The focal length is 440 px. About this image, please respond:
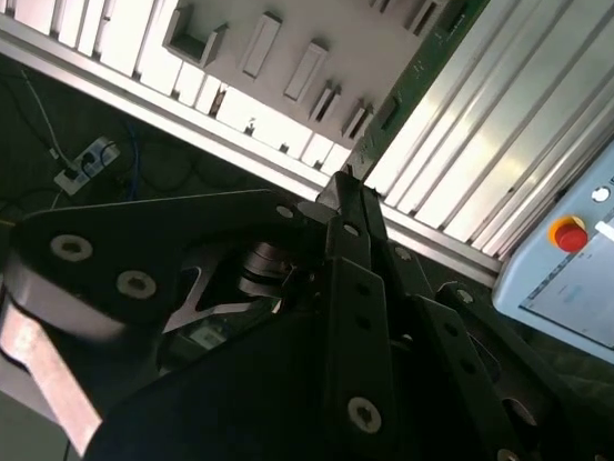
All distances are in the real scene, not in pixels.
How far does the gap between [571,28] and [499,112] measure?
0.092 meters

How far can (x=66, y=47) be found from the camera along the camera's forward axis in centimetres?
41.8

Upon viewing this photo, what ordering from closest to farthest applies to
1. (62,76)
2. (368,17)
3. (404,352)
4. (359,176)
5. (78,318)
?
1. (78,318)
2. (404,352)
3. (359,176)
4. (368,17)
5. (62,76)

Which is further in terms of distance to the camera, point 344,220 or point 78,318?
point 344,220

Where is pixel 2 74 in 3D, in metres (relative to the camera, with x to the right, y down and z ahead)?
(-0.858, -0.439, 1.255)

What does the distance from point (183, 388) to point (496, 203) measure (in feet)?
1.560

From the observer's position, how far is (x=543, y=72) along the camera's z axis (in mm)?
403

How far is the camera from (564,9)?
1.228ft

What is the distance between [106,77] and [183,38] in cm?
10.0

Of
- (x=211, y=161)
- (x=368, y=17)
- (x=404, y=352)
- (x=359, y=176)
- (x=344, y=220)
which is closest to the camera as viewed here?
(x=404, y=352)

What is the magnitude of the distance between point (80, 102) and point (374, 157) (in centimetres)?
135.6

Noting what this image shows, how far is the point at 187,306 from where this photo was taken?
100 millimetres

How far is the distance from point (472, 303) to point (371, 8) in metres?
0.333

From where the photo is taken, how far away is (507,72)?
40.6 centimetres

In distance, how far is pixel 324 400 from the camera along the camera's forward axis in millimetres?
66

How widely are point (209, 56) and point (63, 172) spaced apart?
1215 mm

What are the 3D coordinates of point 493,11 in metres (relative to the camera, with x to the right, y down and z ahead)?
(0.166, -0.194, 0.380)

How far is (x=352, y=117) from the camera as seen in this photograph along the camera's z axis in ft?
1.360

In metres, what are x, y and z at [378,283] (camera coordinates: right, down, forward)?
(0.016, 0.012, 0.101)

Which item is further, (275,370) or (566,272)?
(566,272)

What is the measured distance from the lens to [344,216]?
0.136m

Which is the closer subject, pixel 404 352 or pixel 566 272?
pixel 404 352

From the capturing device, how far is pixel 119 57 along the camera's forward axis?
0.421 meters
